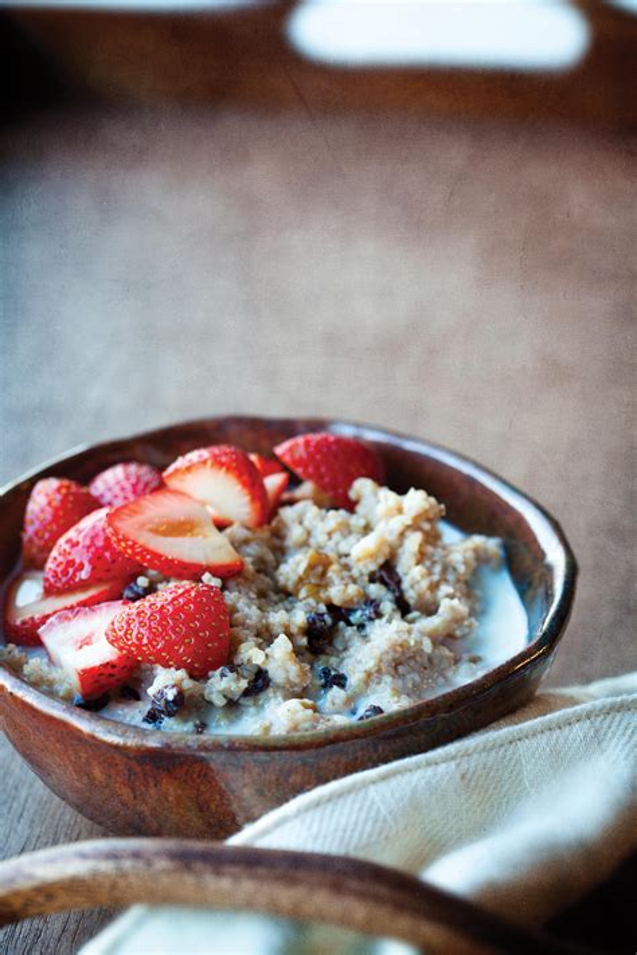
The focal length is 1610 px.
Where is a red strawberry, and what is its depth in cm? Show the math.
Location: (172, 536)
Endpoints: (110, 512), (242, 563)
Span in pixels = sqrt((242 - 110)^2 + (563 - 512)^2) = 142 px
Real span ≈ 3.4 cm
Depth = focal length * real span / span in pixels = 1610 * 3.4 / 142 = 38.5 cm
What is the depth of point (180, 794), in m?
0.341
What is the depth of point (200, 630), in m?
0.359
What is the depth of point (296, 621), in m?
0.373
